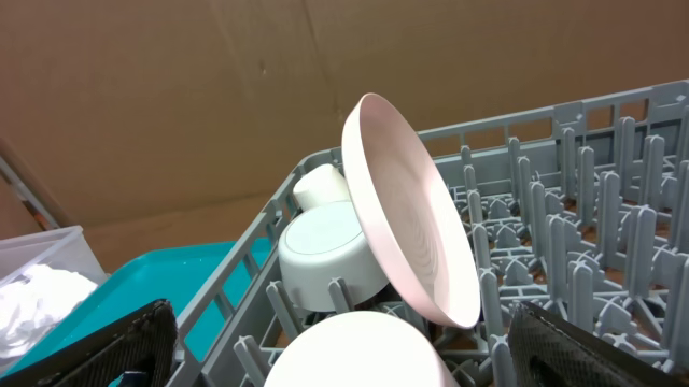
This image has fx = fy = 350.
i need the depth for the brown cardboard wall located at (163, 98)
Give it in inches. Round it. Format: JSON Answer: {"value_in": 26}
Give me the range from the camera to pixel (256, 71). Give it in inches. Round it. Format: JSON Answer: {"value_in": 23}
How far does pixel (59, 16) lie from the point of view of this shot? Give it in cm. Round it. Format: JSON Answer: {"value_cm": 62}
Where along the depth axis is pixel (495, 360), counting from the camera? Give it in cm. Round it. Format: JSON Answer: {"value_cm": 24}
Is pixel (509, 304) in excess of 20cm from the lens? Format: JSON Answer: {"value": true}
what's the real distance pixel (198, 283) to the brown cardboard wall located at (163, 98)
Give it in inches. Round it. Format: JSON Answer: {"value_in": 15}
